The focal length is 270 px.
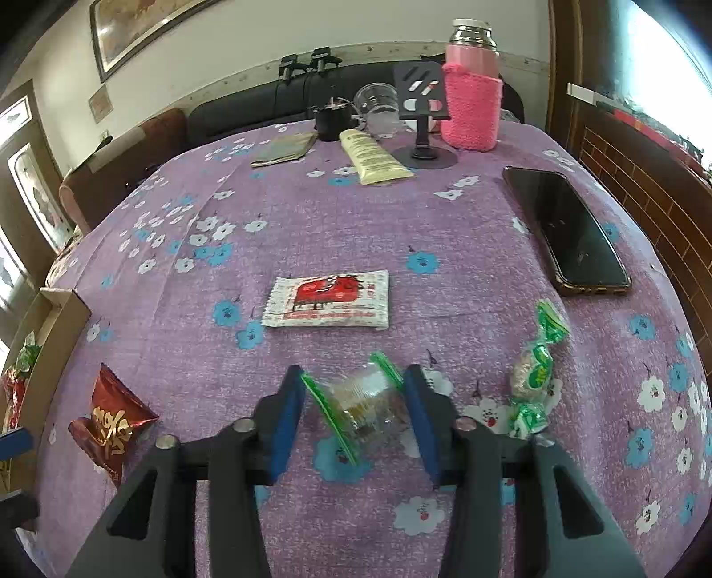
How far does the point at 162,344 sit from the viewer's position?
160 millimetres

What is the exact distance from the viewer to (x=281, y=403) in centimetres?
8.9

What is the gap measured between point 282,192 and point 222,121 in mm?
1403

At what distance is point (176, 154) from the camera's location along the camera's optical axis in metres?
1.252

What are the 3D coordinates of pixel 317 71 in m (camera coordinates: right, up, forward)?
(-0.191, 1.146, 1.001)

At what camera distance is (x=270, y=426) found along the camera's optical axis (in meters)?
0.076

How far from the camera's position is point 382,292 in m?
0.155

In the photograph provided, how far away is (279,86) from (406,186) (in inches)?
52.47

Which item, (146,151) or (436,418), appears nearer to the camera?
(436,418)

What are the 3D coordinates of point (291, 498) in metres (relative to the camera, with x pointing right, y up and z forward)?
(-0.028, -0.087, 0.096)

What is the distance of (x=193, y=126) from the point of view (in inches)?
45.81

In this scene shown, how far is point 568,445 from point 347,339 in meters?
0.128

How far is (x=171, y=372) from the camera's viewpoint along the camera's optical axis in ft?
0.473

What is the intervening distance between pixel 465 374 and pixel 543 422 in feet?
0.153

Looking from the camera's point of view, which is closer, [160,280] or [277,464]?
[277,464]

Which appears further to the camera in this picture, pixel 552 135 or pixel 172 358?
pixel 552 135

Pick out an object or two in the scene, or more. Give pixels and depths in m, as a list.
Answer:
- pink flask (471, 93): 0.226 m
- green wrapped candy (536, 369): 0.100 m
- cream tube (371, 155): 0.265 m
- white-and-red packet (327, 300): 0.152 m
- flat packet (285, 150): 0.355 m
- black cup (331, 123): 0.349 m

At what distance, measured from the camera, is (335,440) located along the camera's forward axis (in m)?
0.111
